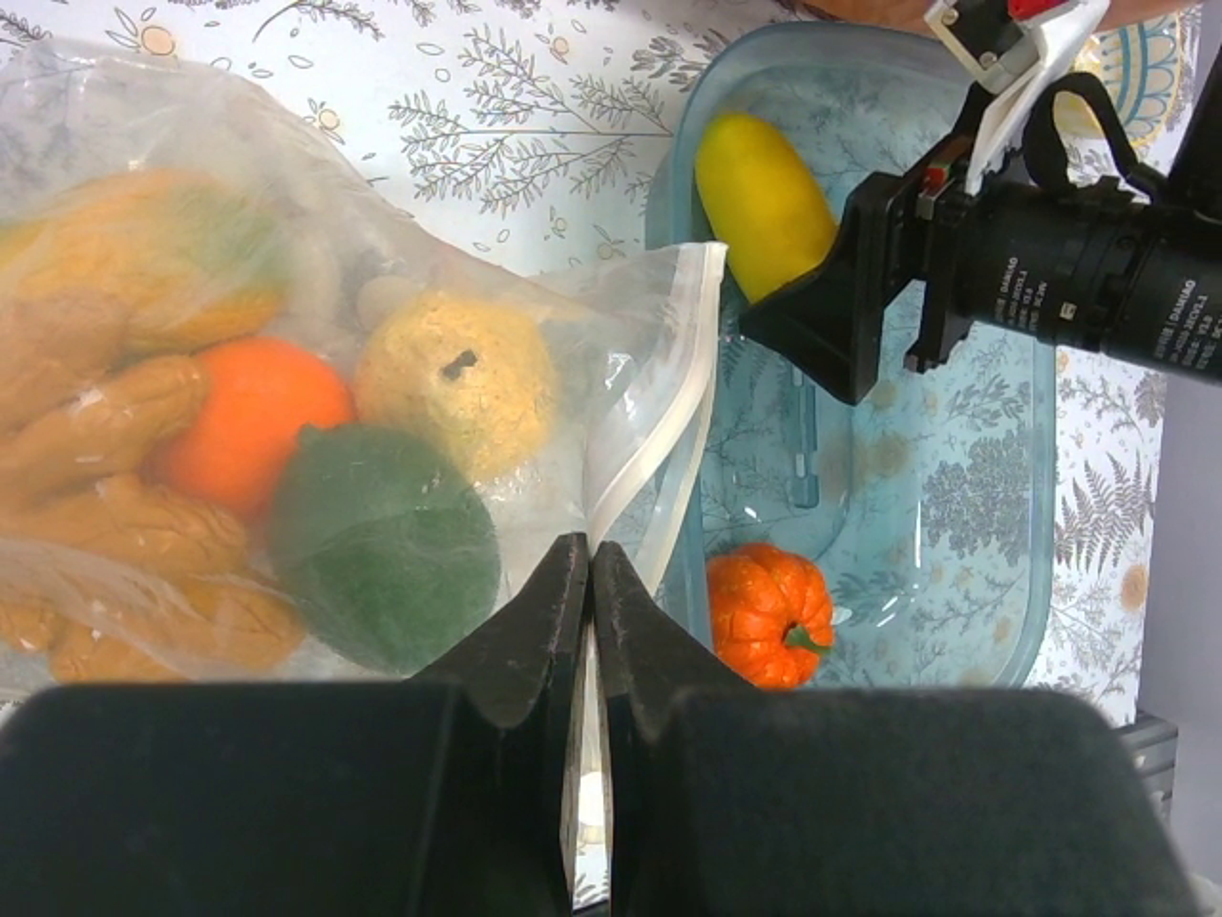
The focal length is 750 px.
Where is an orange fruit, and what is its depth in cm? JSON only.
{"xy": [273, 390], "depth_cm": 23.5}
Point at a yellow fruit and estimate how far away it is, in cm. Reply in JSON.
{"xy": [766, 205], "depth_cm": 34.8}
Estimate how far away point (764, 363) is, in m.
0.424
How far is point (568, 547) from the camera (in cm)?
13.5
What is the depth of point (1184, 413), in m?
0.646
